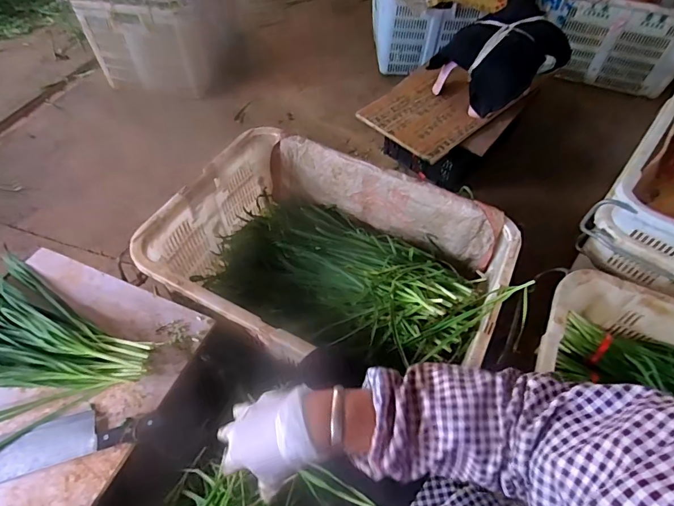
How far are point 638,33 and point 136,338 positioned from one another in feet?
5.88

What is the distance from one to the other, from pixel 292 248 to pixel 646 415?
28.68 inches

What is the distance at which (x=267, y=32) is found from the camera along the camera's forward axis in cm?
201.6

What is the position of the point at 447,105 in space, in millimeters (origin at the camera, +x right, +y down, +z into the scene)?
(344, -459, 1321)

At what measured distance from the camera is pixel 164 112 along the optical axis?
1639mm

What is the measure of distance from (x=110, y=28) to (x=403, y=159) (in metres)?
1.16

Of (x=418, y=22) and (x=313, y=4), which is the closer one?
(x=418, y=22)

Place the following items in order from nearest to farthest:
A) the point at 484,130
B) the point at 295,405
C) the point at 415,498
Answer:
the point at 295,405
the point at 415,498
the point at 484,130

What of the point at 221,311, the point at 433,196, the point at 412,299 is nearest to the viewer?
the point at 221,311

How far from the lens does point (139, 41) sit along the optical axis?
1.56 metres

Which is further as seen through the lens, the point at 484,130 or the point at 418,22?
the point at 418,22

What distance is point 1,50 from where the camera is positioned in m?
1.97

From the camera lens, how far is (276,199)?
3.858 ft

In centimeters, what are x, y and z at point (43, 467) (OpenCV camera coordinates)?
(-42.8, 31.4, 62.2)

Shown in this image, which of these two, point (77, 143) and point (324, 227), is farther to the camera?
point (77, 143)

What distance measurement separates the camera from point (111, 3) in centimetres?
145.8

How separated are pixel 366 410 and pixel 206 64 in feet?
5.45

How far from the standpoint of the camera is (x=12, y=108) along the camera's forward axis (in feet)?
5.69

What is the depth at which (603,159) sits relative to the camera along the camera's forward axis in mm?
1383

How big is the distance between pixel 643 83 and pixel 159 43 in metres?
1.76

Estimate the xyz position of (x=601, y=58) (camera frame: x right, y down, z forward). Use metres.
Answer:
(0.974, -0.716, 1.566)

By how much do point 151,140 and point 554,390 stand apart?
5.140 feet

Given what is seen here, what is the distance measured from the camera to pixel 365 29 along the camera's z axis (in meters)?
1.97
